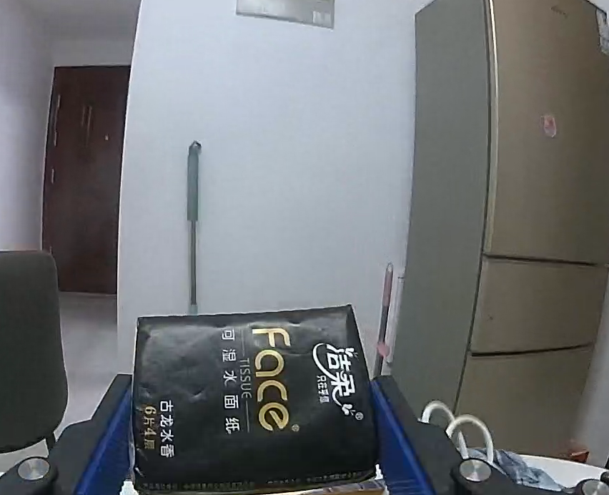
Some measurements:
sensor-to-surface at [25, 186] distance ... 10.3 feet
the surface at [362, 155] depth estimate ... 4.7 feet
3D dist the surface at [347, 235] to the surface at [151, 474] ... 4.5 feet
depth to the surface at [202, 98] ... 4.3 feet
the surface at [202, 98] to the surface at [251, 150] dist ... 0.8 feet
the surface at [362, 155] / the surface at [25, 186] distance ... 10.0 feet
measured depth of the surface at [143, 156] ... 4.2 feet
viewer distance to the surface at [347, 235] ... 4.8 feet
